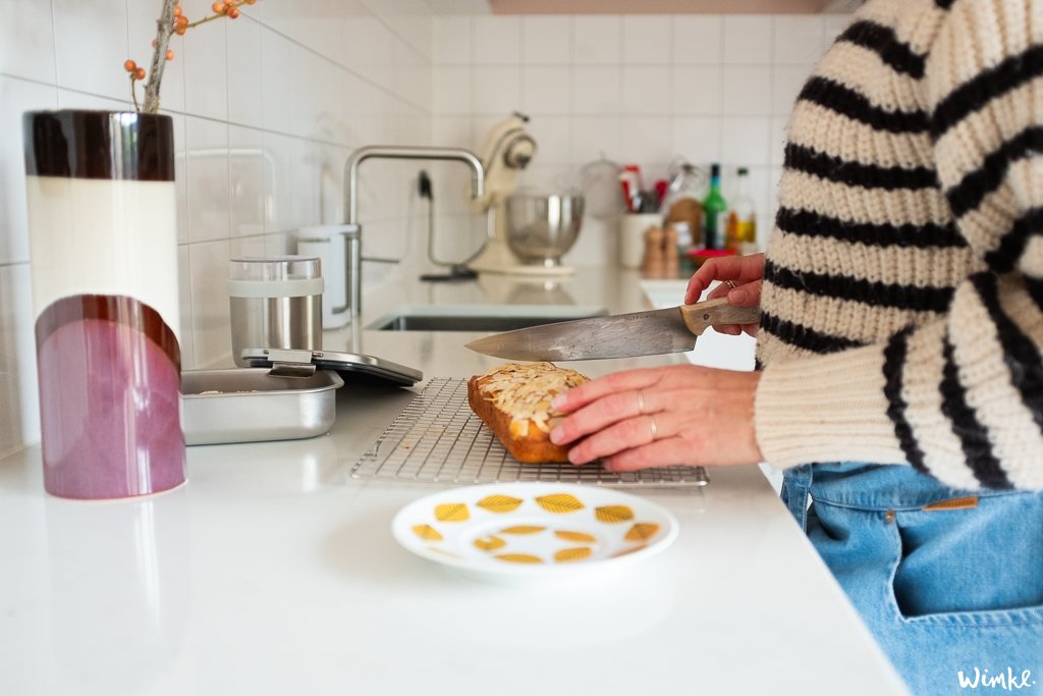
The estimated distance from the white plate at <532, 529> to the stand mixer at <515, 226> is 220 cm.
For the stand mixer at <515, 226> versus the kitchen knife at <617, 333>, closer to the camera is the kitchen knife.
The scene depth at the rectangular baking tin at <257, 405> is 144 cm.
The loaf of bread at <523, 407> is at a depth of 137 cm.
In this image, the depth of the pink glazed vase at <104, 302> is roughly 125 cm.
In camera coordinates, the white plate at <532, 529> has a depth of 121 cm.
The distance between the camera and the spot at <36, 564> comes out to 116 cm.
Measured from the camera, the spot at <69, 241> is 124 cm away.
